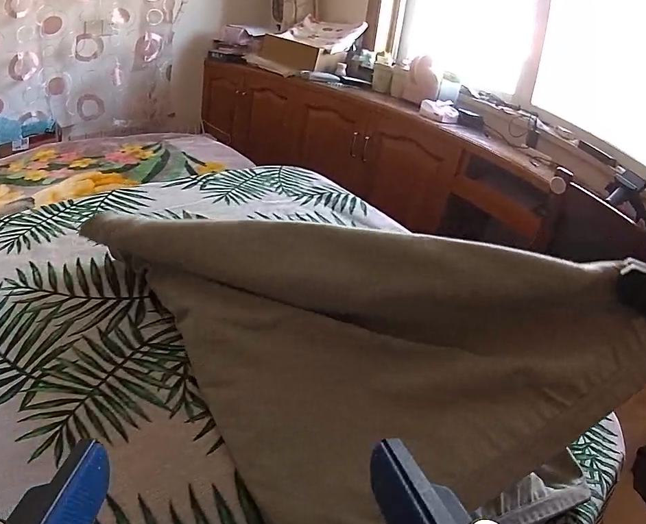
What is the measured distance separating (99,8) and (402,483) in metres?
2.12

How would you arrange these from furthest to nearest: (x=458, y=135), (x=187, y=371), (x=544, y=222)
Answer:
(x=458, y=135) → (x=544, y=222) → (x=187, y=371)

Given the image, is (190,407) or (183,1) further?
(183,1)

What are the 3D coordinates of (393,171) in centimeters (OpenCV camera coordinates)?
(25.7, -32.3, 147.6)

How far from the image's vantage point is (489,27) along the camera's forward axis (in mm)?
1525

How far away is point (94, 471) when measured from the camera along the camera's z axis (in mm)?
85

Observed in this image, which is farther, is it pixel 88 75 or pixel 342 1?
pixel 342 1

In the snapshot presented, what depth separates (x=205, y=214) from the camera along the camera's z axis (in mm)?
363

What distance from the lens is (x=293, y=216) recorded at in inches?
15.52

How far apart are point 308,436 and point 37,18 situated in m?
2.02

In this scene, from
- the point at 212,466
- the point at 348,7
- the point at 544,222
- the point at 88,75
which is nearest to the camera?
the point at 212,466

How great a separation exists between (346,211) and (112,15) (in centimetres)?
184.2

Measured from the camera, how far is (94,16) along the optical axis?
1501 millimetres

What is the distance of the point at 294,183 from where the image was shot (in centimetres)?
46.6

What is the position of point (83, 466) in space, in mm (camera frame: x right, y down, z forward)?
(-56, 48, 80)

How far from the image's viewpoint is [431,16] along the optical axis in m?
1.70

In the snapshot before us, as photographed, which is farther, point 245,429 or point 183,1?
point 183,1

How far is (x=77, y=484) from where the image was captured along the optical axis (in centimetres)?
7.4

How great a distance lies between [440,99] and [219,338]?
156.0cm

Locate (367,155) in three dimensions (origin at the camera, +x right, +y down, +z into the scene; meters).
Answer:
(0.174, -0.393, 1.534)

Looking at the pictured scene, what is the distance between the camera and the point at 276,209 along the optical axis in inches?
15.72

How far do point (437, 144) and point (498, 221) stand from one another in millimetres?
307

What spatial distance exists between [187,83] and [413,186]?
1.33 metres
